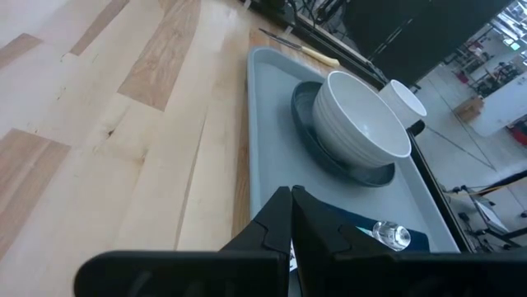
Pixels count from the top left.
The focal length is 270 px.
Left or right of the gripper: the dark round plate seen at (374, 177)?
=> right
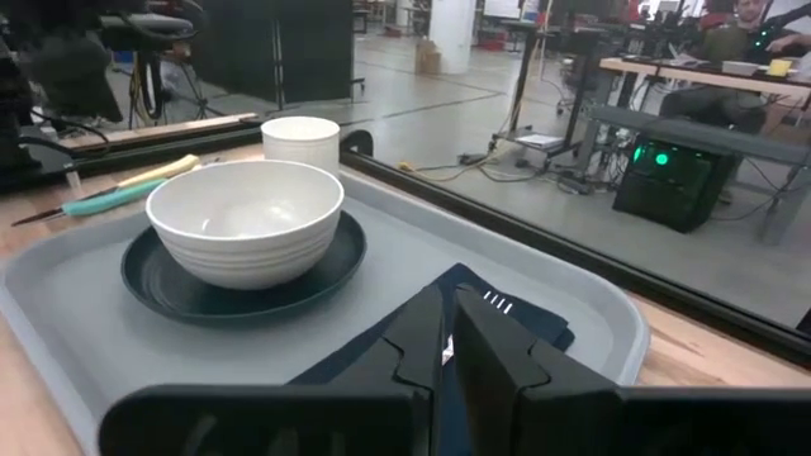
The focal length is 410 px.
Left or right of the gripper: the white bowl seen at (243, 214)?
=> left
